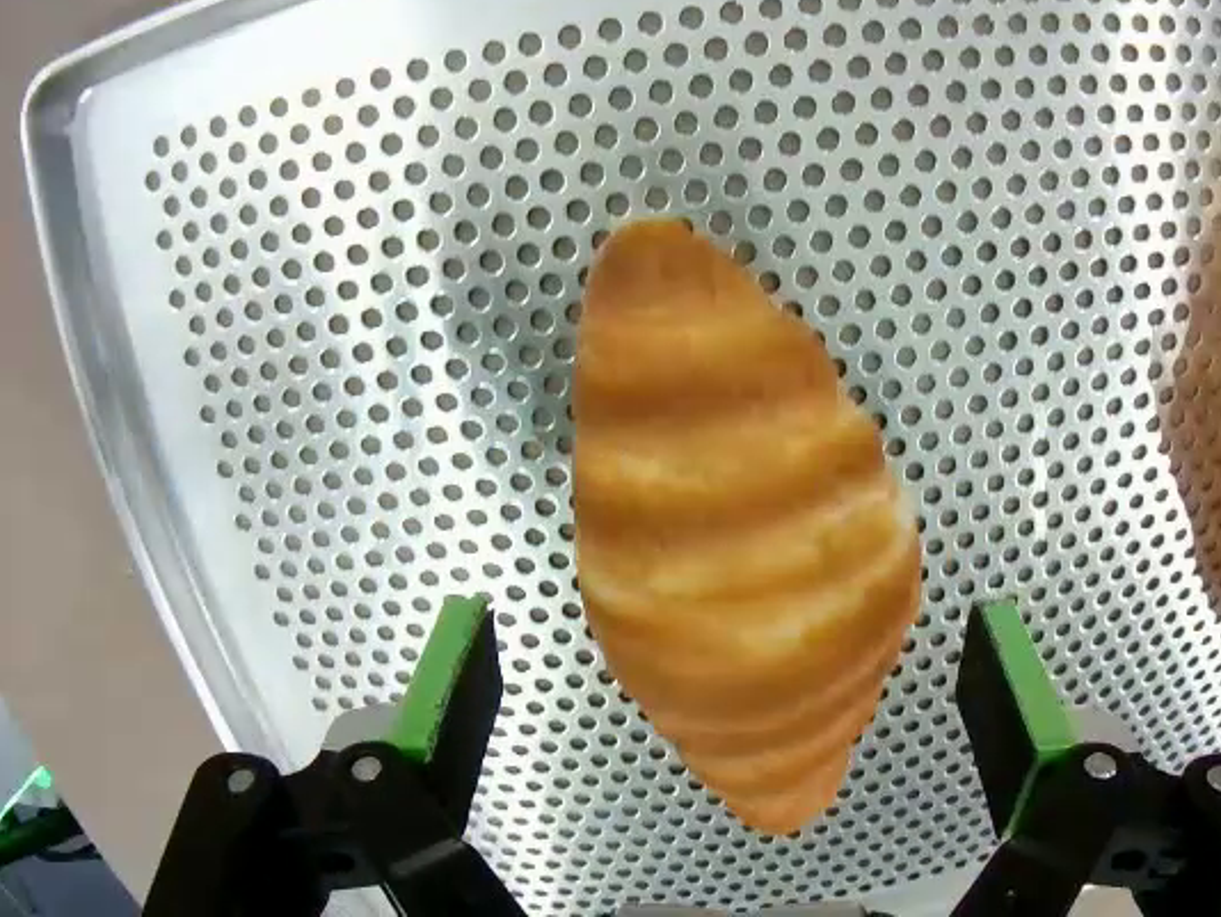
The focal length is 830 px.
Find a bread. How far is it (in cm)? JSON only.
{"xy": [744, 545], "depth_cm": 14.1}
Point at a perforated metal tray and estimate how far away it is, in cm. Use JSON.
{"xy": [988, 110], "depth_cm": 16.4}
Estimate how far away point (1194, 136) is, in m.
0.17
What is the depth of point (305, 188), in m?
0.15
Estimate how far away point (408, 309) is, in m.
0.17
